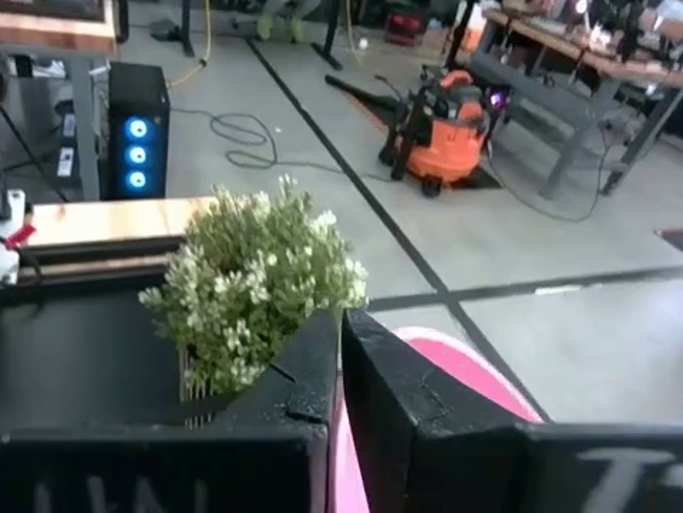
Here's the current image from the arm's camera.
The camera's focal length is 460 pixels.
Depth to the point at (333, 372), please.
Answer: 7 centimetres
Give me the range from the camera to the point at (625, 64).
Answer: 268 centimetres
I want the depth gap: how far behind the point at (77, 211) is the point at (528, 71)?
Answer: 280 centimetres
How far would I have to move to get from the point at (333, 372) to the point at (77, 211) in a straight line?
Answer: 70 centimetres
